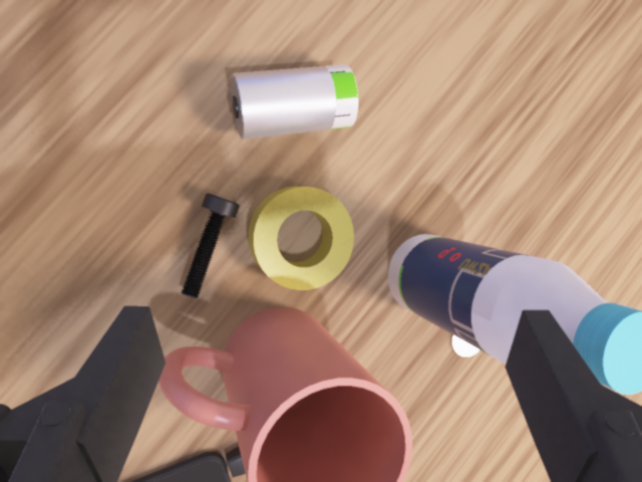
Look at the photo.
- the bolt at pixel (208, 242) camera distance (cm): 24.5
- sensor-to-battery at pixel (293, 100) distance (cm): 22.9
- Euclidean the surface at (113, 259)–the bottle at pixel (498, 295) (cm): 19.2
- depth to the mug at pixel (312, 427) (cm): 25.8
